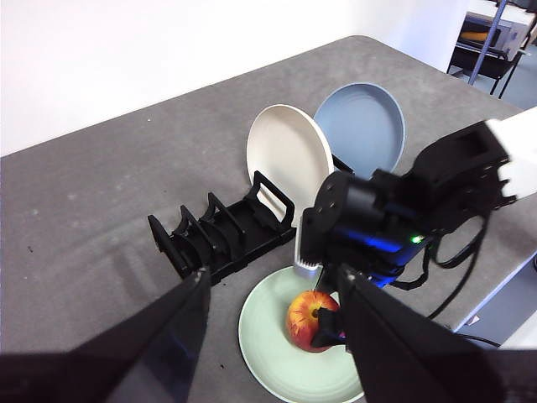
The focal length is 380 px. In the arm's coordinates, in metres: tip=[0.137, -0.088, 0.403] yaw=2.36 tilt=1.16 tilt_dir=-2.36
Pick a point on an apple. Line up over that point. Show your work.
Apple: pixel (303, 321)
Where the gripper would land: below the picture
Gap right in the picture ≈ 0.038 m
Gap up in the picture ≈ 0.167 m
Picture right, in the arm's axes = (cos(yaw), sin(yaw)) = (cos(2.36), sin(2.36)) = (-0.710, 0.704)
Picture up, in the arm's axes = (-sin(yaw), cos(yaw)) = (-0.704, -0.710)
Move = gap right × picture right + gap up × picture up = 0.038 × (-0.710, 0.704) + 0.167 × (-0.704, -0.710) = (-0.145, -0.092) m
Goal = tip + move = (0.137, -0.088) + (-0.145, -0.092) = (-0.008, -0.180) m
Length of the move = √((-0.145)² + (-0.092)²) = 0.172 m
Lined up before the move (within 0.02 m)? 0.172 ≥ 0.02, so no
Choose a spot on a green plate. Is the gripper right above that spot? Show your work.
Green plate: pixel (297, 375)
Where the gripper would land: below the picture
Gap right in the picture ≈ 0.032 m
Gap up in the picture ≈ 0.128 m
Picture right, in the arm's axes = (cos(yaw), sin(yaw)) = (cos(2.36), sin(2.36)) = (-0.710, 0.704)
Picture up, in the arm's axes = (-sin(yaw), cos(yaw)) = (-0.704, -0.710)
Move = gap right × picture right + gap up × picture up = 0.032 × (-0.710, 0.704) + 0.128 × (-0.704, -0.710) = (-0.113, -0.068) m
Goal = tip + move = (0.137, -0.088) + (-0.113, -0.068) = (0.024, -0.156) m
Length of the move = √((-0.113)² + (-0.068)²) = 0.132 m
Lined up (within 0.02 m)? 0.132 ≥ 0.02, so no
